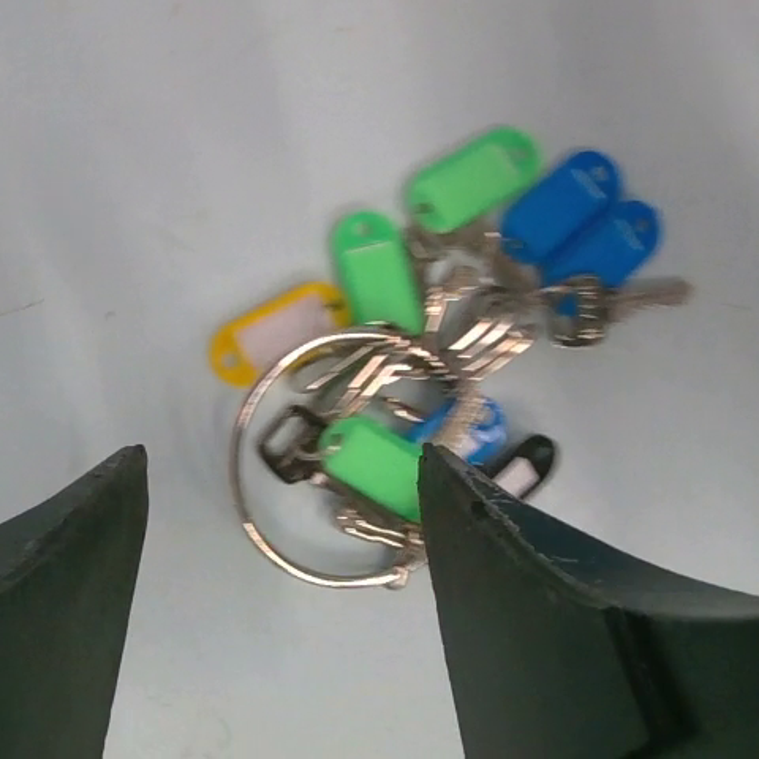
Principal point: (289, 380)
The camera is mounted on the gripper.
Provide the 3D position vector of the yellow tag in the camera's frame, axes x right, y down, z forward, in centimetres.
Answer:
[0.4, -2.2, 22.6]
